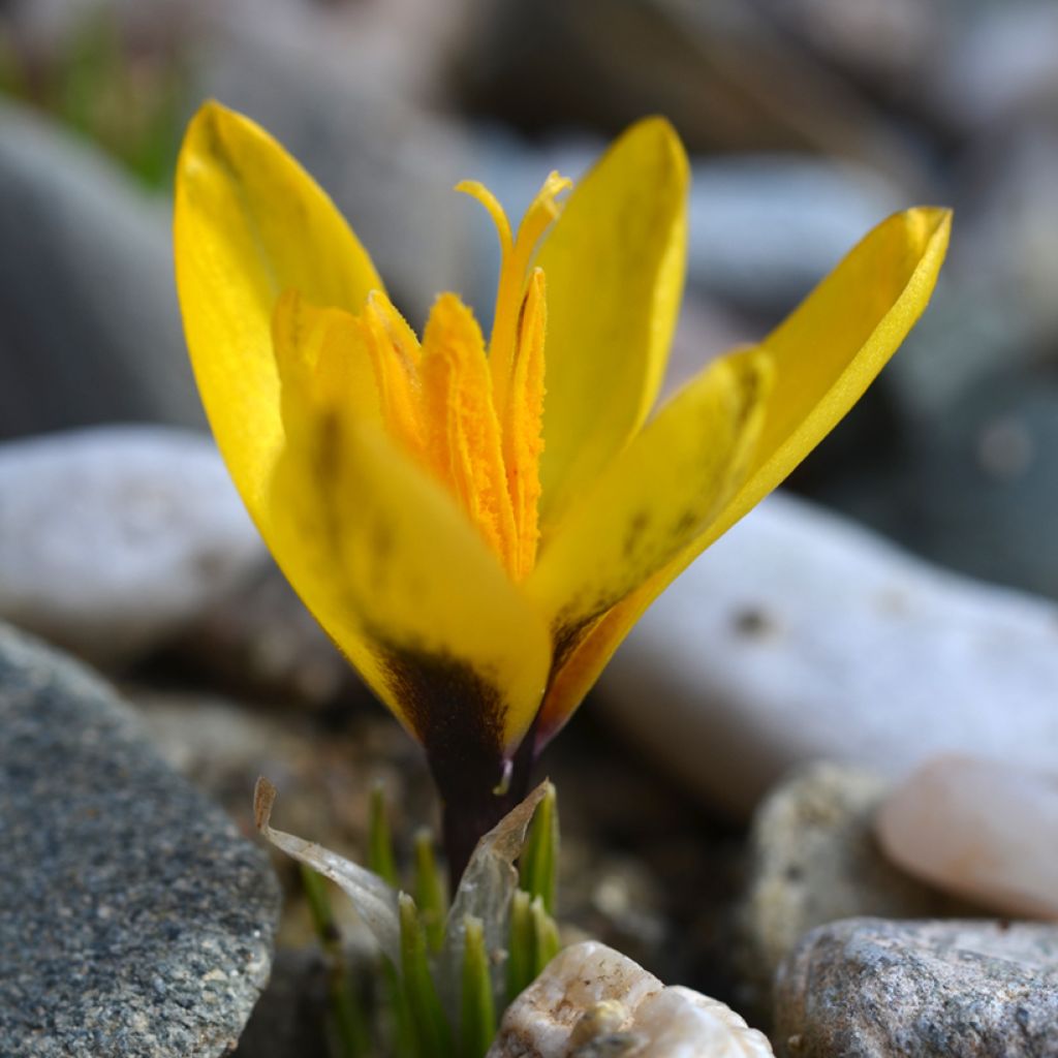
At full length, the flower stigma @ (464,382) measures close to two centimetres.
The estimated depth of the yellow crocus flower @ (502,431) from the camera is eleven centimetres.
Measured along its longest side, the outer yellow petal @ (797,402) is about three centimetres.
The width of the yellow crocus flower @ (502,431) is three centimetres.
